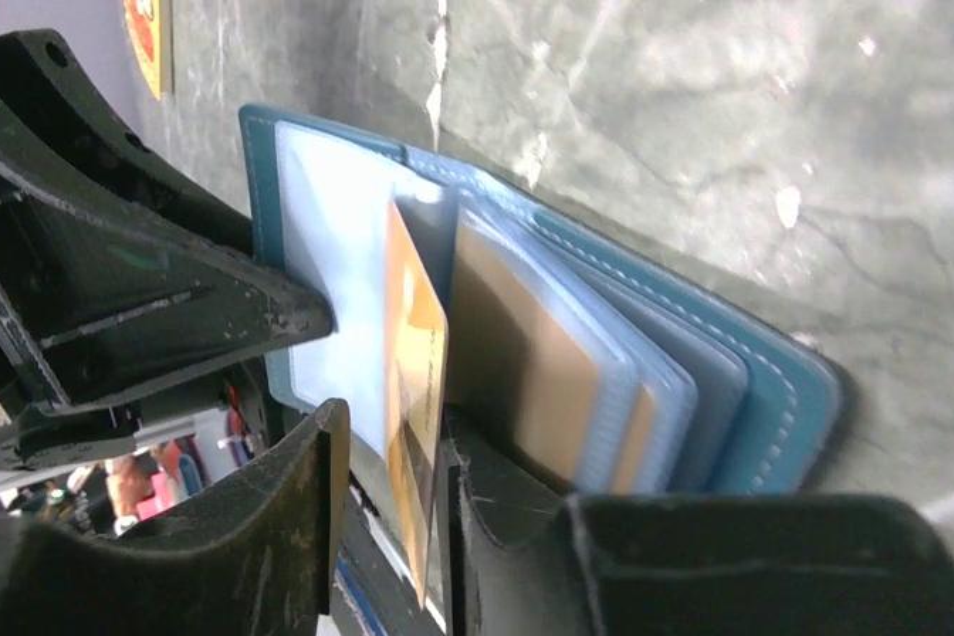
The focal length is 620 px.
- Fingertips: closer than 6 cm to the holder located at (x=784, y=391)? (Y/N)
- N
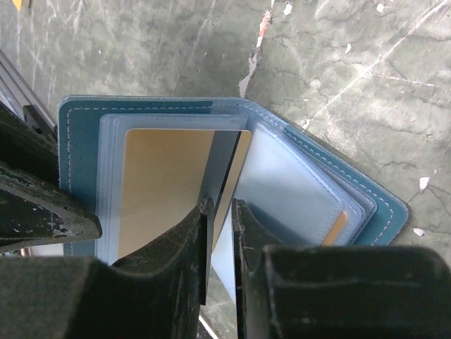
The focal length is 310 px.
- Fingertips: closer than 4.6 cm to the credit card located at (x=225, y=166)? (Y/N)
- Y
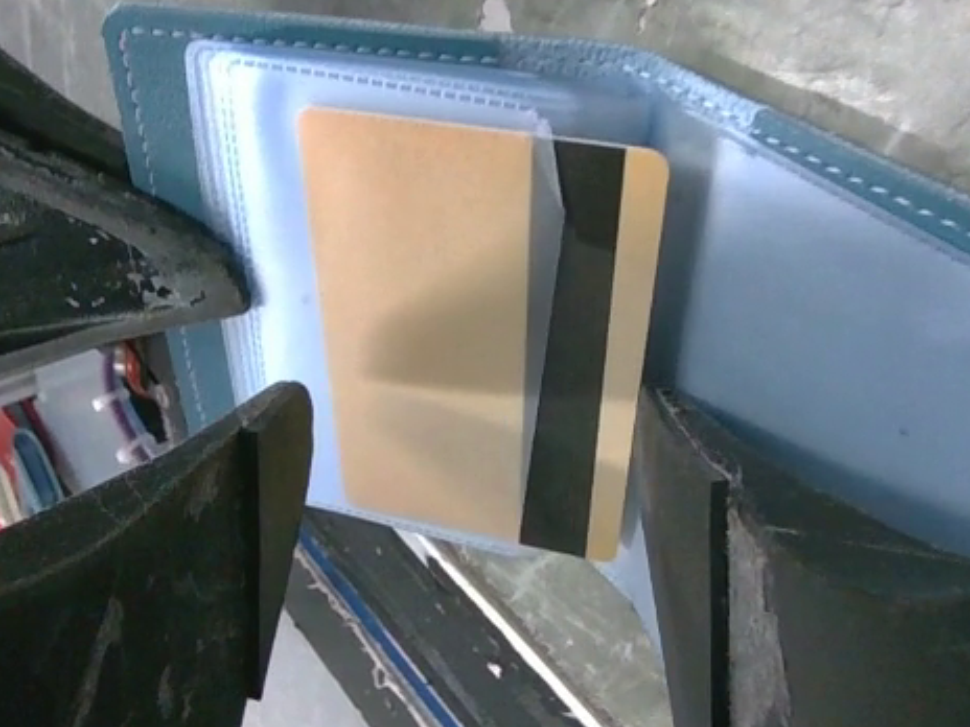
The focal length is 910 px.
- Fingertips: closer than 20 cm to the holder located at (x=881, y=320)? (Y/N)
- Y
